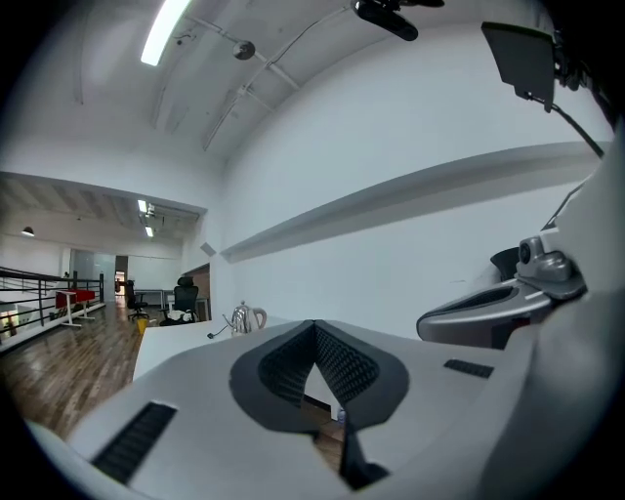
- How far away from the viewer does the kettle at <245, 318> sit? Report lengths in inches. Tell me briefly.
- Depth: 27.3 in.
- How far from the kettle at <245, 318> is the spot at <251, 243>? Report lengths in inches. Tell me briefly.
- roughly 37.6 in
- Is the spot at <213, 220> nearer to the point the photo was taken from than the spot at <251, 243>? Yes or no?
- No
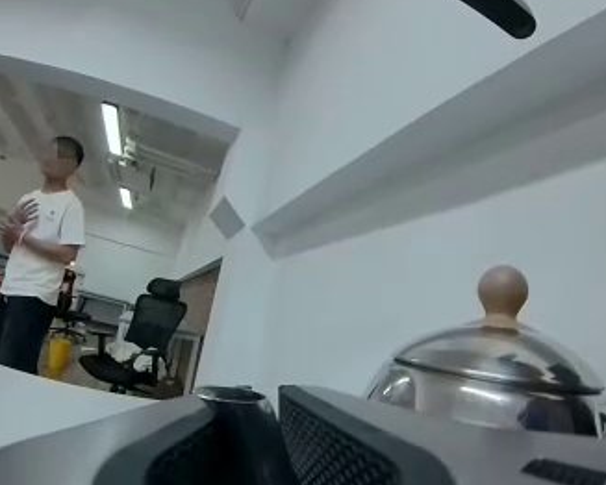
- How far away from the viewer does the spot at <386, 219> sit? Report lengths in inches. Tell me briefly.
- Depth: 32.5 in.
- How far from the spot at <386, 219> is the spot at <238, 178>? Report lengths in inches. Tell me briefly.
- roughly 38.7 in
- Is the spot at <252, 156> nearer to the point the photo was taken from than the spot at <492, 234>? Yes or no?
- No
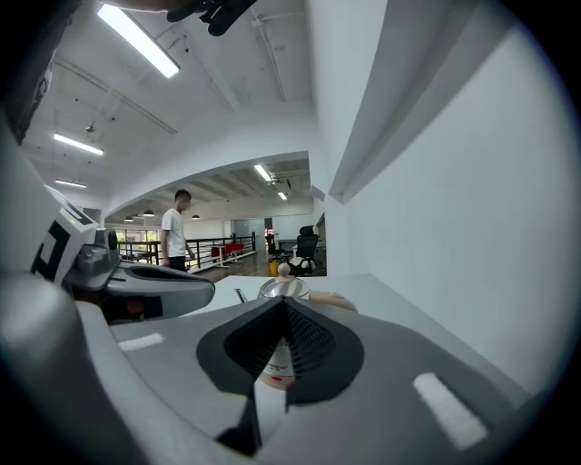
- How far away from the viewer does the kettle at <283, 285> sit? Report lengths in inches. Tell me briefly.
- Depth: 9.5 in.
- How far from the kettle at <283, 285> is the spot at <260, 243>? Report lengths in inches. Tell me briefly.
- roughly 195.0 in
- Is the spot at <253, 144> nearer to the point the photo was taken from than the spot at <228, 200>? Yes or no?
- Yes
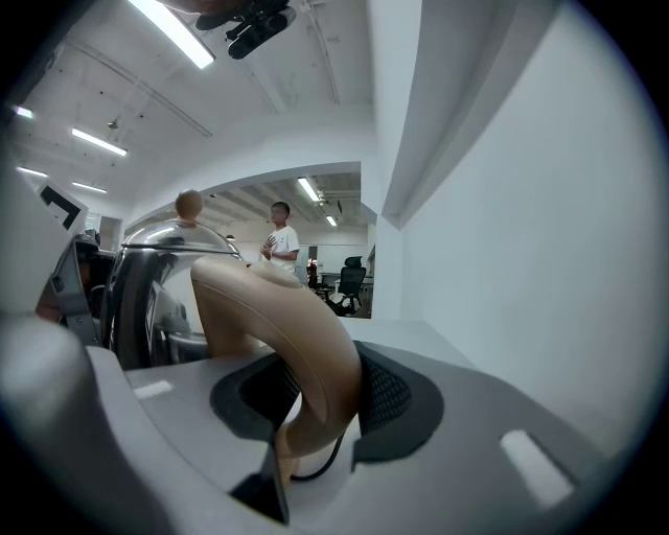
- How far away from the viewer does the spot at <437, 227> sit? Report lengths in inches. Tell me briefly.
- Depth: 22.2 in.
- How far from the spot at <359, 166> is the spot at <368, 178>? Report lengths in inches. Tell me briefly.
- roughly 11.0 in
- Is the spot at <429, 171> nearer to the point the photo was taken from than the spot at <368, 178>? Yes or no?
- Yes
